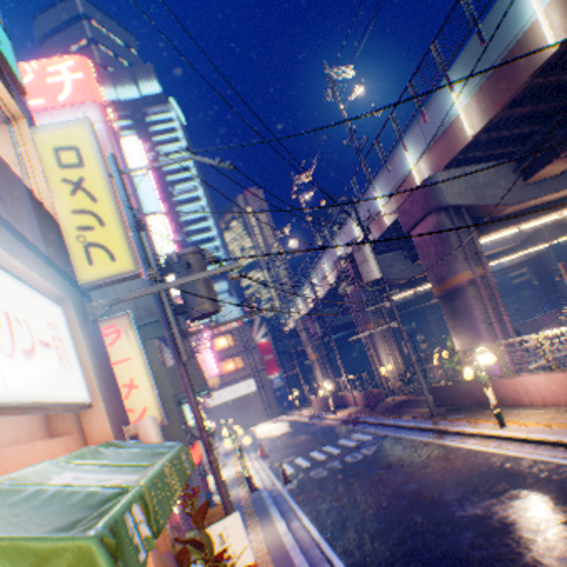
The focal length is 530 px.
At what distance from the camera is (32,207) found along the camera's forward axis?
682 cm

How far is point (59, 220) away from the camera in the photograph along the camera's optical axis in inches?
327

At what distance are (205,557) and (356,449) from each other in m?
15.1

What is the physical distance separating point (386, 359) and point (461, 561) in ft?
86.3

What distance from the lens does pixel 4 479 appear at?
343cm

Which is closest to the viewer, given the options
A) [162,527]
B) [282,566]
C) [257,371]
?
[162,527]

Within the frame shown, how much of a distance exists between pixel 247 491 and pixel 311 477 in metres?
2.80

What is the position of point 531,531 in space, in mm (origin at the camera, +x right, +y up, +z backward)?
(4082, -4062, -8114)

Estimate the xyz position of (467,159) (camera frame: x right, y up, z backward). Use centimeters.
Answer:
(756, 501, -2072)

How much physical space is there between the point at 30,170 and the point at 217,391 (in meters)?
58.7

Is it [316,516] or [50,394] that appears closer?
[50,394]

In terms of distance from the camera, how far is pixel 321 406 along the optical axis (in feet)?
169

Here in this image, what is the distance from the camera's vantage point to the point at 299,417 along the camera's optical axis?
166 feet

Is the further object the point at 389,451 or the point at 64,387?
the point at 389,451

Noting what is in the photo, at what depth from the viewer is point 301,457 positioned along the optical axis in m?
25.7

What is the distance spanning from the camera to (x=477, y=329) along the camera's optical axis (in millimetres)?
20804

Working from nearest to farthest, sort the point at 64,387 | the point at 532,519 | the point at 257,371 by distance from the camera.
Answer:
the point at 64,387, the point at 532,519, the point at 257,371

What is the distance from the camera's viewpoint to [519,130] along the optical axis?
62.1ft

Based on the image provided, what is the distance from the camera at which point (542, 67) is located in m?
14.5

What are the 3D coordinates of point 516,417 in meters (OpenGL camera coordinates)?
(7.14, -4.09, -15.21)

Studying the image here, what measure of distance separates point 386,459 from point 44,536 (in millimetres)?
17183

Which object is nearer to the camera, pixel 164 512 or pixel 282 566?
pixel 164 512

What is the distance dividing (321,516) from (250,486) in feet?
23.4
